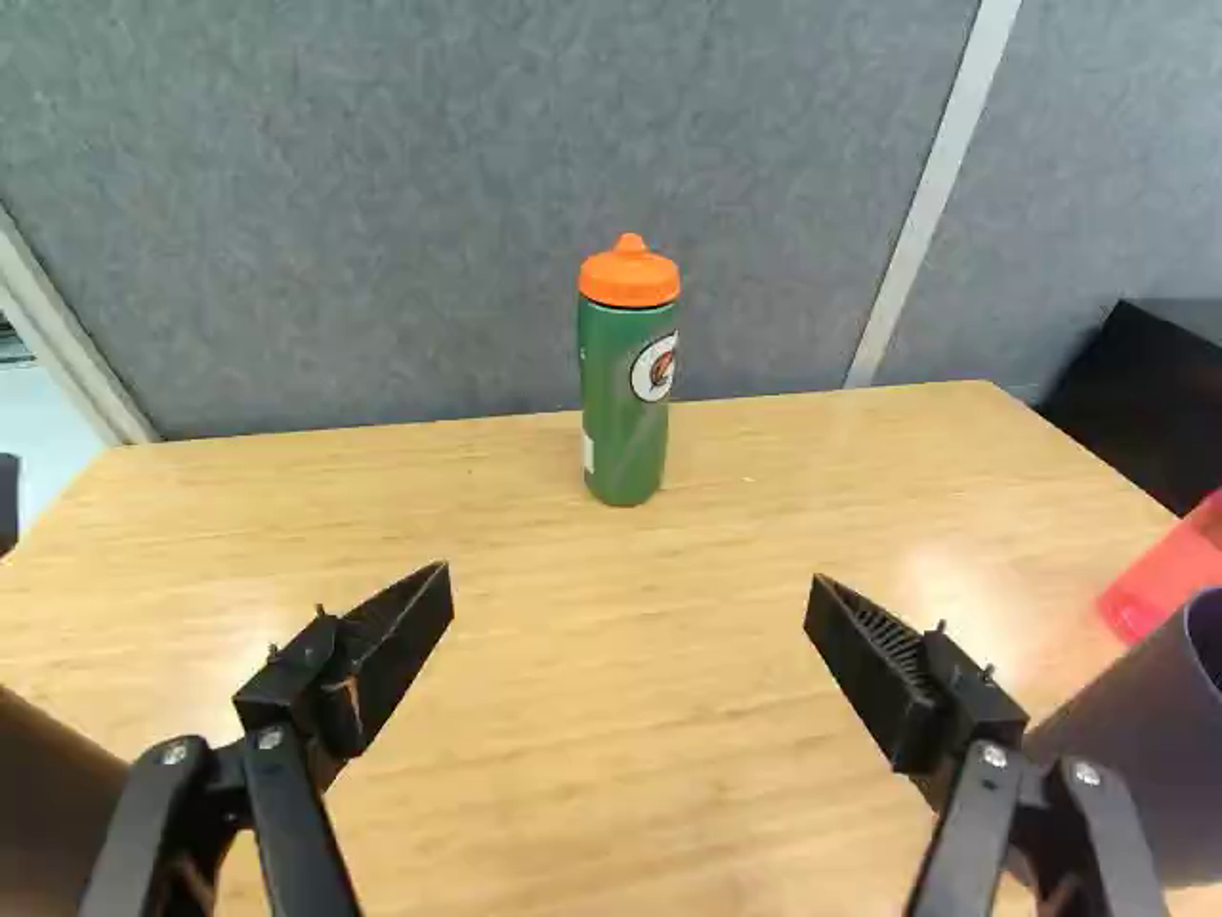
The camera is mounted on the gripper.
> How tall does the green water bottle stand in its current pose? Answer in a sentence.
The green water bottle stands 0.207 meters high.
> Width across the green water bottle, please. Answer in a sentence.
A grasp on the green water bottle requires a jaw opening of about 0.070 meters.
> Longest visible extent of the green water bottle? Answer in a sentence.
Measured end to end, the green water bottle is approximately 0.216 meters.
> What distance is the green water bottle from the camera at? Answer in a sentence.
From the viewpoint of this photo, the green water bottle is 0.295 meters away.
